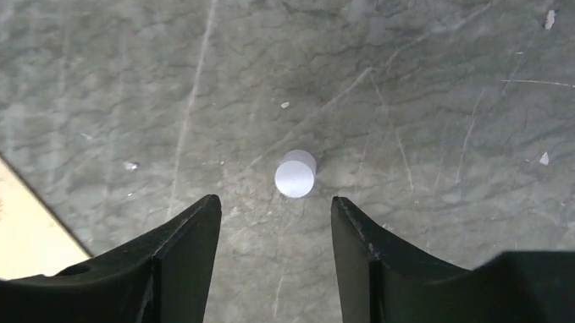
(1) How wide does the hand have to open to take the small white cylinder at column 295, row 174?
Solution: 2.0 centimetres
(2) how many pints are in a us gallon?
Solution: 8 pints
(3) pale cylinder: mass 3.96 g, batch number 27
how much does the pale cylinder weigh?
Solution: the pale cylinder weighs 3.96 g.
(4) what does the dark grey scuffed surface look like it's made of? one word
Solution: stone
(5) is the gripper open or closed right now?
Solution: the gripper is open.
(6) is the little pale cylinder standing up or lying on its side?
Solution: it's standing upright.
